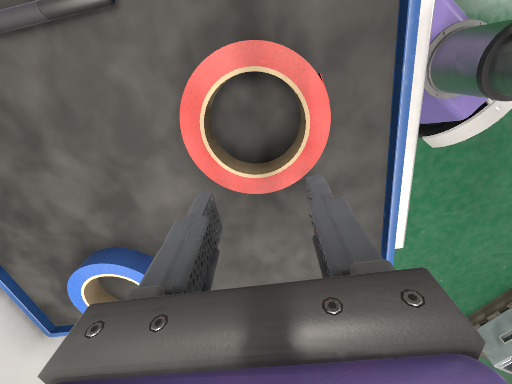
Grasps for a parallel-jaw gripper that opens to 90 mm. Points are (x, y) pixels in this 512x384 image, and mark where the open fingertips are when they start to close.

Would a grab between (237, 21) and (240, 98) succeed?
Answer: Yes

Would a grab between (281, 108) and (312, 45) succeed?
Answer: Yes

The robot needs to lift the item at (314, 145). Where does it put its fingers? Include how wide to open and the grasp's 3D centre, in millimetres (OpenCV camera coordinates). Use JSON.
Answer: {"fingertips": [[284, 127], [335, 134]], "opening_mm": 43, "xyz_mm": [45, -50, 199]}

